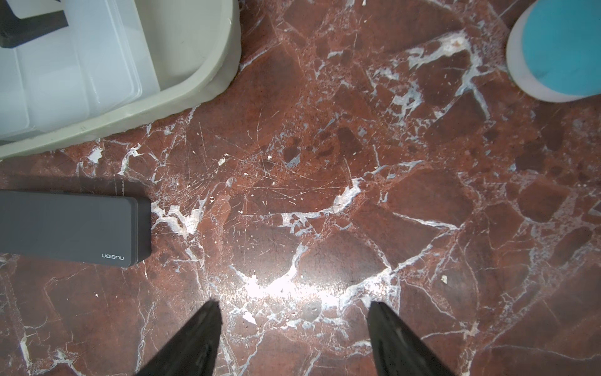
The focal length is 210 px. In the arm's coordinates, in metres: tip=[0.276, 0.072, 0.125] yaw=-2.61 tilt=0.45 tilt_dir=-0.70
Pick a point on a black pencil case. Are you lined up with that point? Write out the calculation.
Black pencil case: pixel (71, 228)
Where the gripper would land: (314, 237)
Gap right in the picture ≈ -0.259 m
Gap up in the picture ≈ 0.005 m
Picture right, in the arm's axes = (cos(yaw), sin(yaw)) = (cos(-2.61), sin(-2.61)) = (-0.862, -0.507)
Picture up, in the arm's axes = (-sin(yaw), cos(yaw)) = (0.507, -0.862)
Move = gap right × picture right + gap up × picture up = -0.259 × (-0.862, -0.507) + 0.005 × (0.507, -0.862) = (0.226, 0.127) m
New position = tip + move = (0.276, 0.072) + (0.226, 0.127) = (0.502, 0.199) m
Distance to move = √(0.226² + 0.127²) = 0.259 m
Lined up (within 0.02 m)? 0.259 ≥ 0.02, so no
